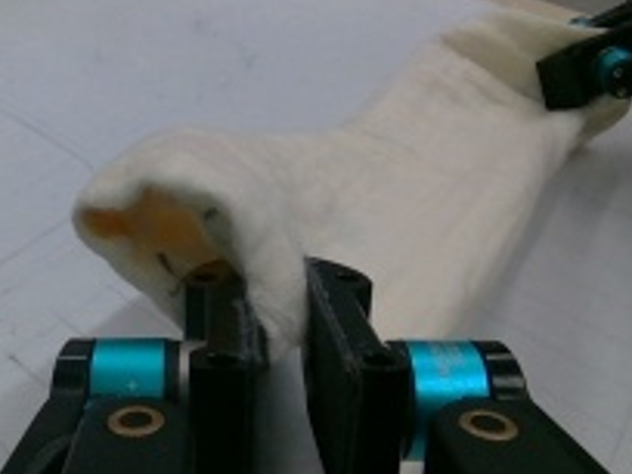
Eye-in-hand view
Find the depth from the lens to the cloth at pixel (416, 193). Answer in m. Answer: It's 0.232 m away.
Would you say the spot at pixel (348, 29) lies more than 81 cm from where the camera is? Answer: No.
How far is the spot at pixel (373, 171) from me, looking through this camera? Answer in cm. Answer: Estimated at 23.3 cm.
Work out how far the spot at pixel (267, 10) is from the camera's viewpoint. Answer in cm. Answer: I'd estimate 40.8 cm.
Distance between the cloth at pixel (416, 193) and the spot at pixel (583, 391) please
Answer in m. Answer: It comes to 0.079 m.
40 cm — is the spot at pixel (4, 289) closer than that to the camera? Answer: Yes.
